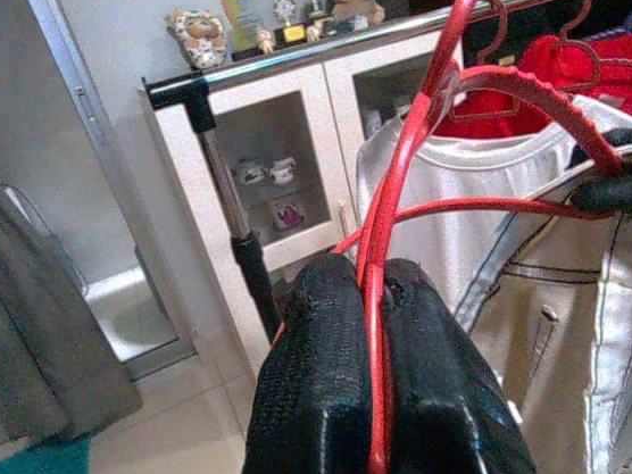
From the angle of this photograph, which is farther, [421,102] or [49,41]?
[49,41]

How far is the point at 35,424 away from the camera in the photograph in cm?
114.1

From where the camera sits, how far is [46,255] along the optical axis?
3.531 ft

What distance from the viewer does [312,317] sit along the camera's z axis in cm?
6.9

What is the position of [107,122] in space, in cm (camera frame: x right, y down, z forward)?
(-52.5, -28.8, 117.1)

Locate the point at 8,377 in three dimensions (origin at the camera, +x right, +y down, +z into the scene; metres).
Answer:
(-0.723, 0.332, 1.088)

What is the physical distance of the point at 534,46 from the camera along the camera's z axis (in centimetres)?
57.5

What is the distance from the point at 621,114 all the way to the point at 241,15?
0.899 meters

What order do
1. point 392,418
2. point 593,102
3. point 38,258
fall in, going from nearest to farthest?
point 392,418, point 593,102, point 38,258

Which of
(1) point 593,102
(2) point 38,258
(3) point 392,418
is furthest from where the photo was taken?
(2) point 38,258

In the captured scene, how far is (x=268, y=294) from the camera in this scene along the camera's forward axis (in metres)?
0.564

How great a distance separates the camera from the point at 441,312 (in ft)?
0.231

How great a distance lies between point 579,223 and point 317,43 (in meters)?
0.348

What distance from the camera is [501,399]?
0.062m

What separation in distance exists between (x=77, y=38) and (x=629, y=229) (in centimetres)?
122.2

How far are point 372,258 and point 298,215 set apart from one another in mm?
1059

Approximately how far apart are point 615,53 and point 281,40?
0.793m

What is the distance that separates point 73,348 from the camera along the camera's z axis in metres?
1.135

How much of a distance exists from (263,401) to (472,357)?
1.17 inches

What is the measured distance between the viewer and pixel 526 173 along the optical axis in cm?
56.1

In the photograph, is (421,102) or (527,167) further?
(527,167)

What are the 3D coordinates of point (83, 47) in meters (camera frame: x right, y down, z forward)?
(-0.546, -0.446, 1.093)

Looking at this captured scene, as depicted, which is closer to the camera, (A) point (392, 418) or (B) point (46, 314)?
(A) point (392, 418)
